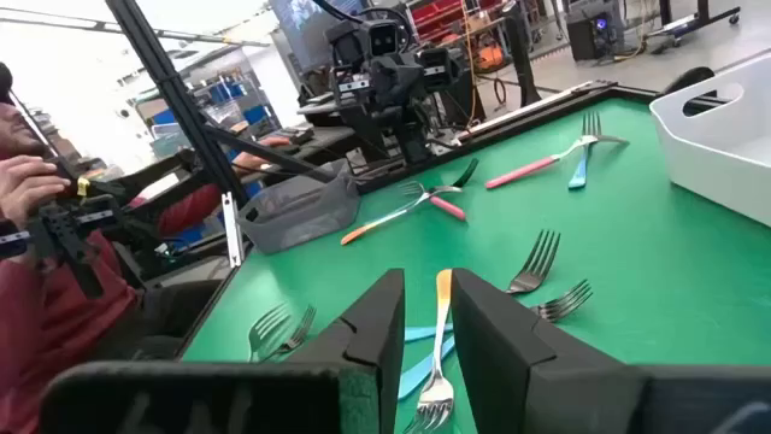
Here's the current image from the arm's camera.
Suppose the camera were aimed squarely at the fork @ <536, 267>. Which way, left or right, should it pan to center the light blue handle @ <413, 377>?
left
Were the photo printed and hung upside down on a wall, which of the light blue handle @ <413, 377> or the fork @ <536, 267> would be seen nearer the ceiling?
the light blue handle
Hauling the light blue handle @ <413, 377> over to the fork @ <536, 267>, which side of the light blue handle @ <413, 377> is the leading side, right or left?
right
